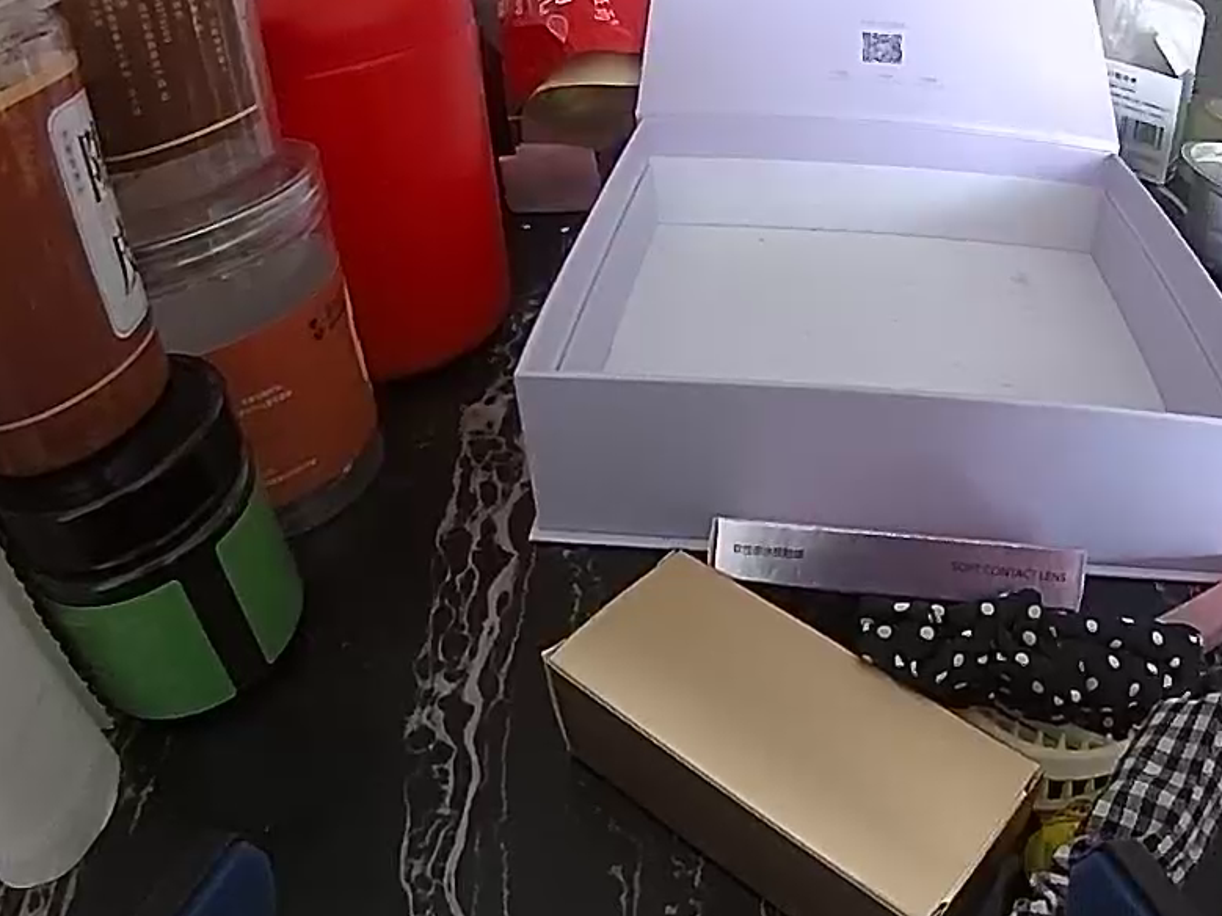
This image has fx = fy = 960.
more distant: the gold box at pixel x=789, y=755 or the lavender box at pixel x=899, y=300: The lavender box
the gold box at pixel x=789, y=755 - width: 5.4 cm
